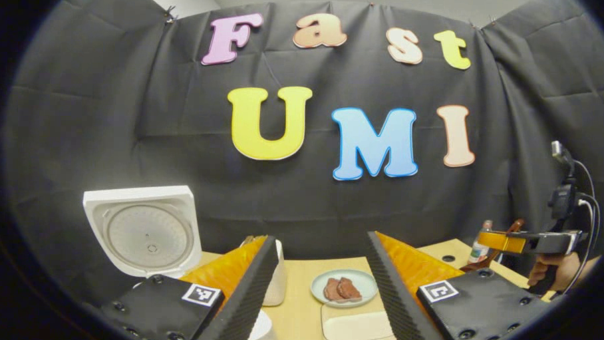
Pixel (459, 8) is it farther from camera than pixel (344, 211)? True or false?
true
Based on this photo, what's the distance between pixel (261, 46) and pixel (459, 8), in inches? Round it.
95 in
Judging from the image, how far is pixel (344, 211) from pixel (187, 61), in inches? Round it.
43 in
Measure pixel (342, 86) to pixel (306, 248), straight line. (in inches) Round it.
32 in
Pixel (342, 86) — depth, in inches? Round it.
31 in
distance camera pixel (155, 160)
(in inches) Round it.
33 in
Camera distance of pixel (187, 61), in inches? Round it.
32 in
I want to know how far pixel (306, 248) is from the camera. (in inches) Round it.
35 in
